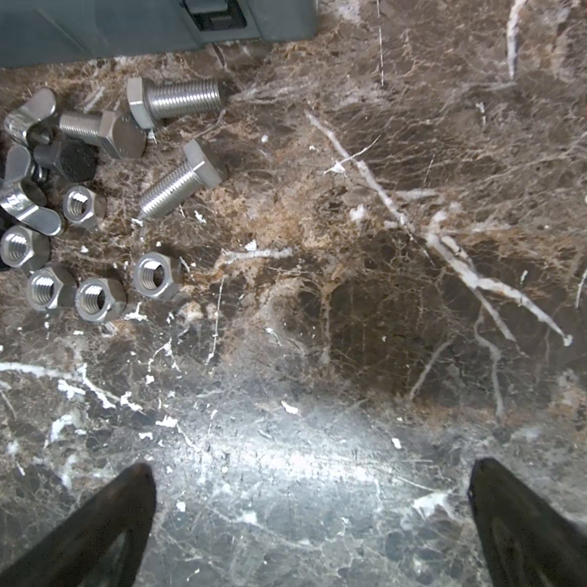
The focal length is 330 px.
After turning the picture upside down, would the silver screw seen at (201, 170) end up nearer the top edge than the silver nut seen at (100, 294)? No.
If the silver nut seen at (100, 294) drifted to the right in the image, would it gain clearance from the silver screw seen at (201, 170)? No.
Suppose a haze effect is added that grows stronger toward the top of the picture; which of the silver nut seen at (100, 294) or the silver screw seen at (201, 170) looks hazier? The silver screw.
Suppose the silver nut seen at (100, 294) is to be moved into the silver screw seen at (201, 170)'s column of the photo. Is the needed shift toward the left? No.
